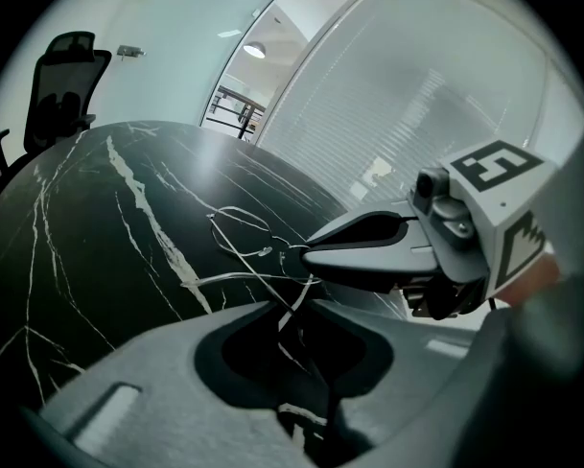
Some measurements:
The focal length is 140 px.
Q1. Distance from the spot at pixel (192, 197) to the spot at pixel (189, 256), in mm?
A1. about 90mm

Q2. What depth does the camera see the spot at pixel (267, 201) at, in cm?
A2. about 25.4cm

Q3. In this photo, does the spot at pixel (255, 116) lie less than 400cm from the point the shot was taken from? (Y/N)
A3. Y

